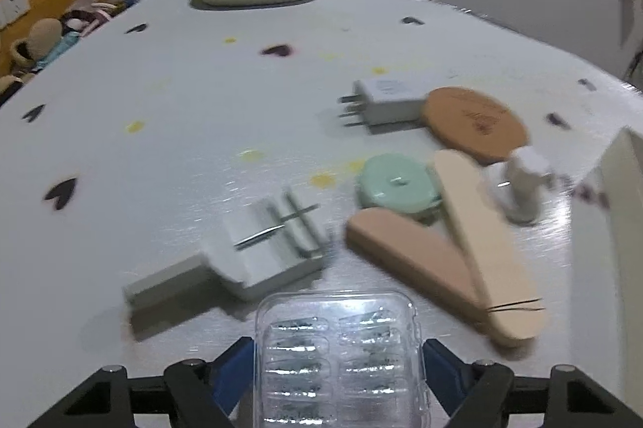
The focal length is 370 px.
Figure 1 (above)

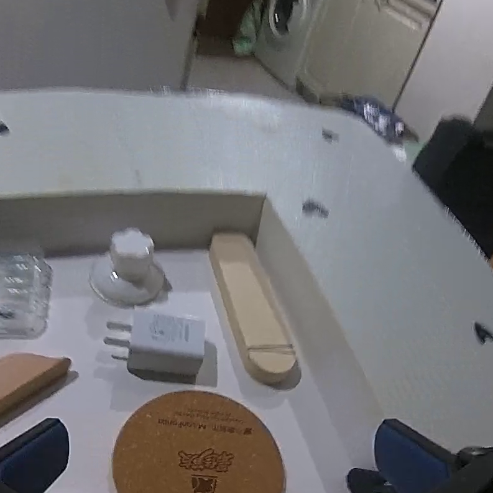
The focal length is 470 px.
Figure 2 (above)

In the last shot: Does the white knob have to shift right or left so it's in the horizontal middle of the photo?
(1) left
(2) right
(2)

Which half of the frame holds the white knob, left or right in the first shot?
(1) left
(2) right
(2)

